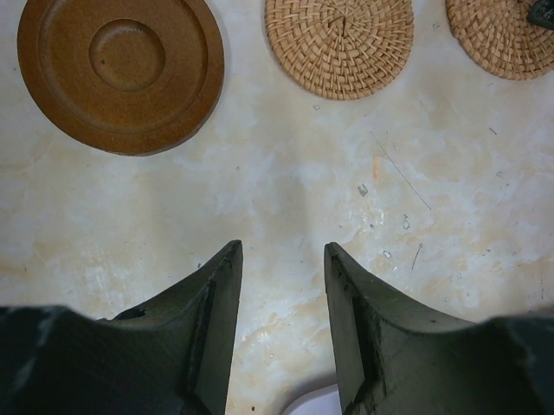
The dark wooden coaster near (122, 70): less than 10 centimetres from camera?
No.
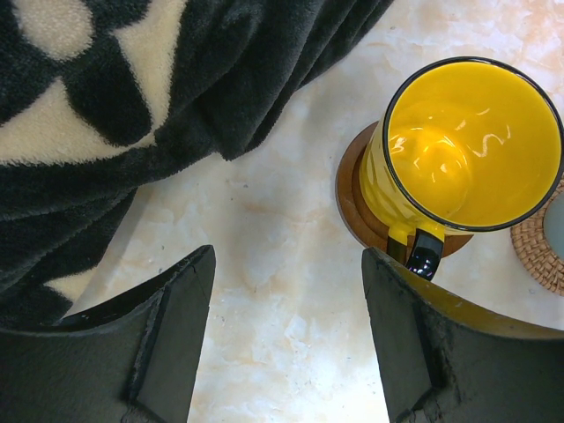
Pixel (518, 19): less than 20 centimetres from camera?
No.
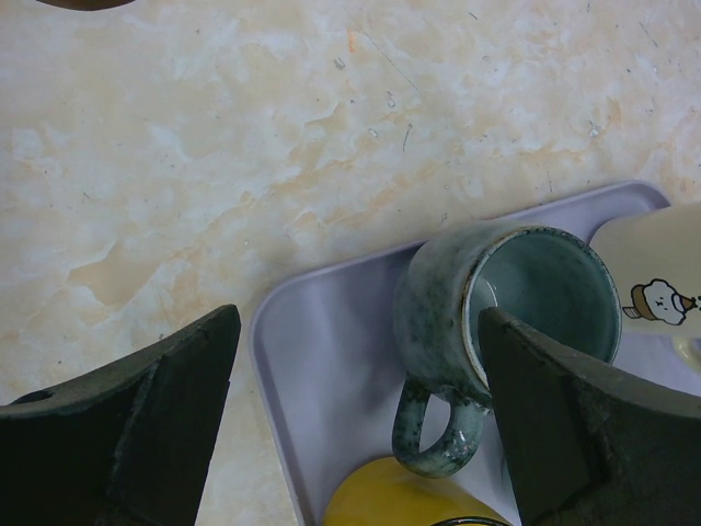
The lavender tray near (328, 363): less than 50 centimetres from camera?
Yes.
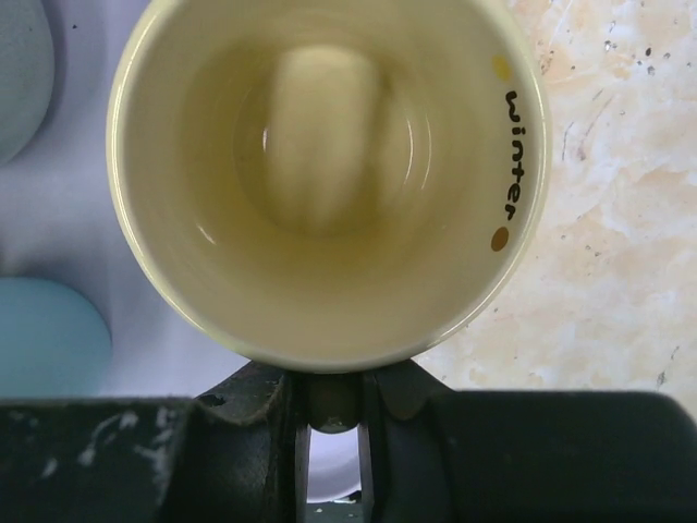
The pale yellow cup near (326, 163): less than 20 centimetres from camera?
Yes.
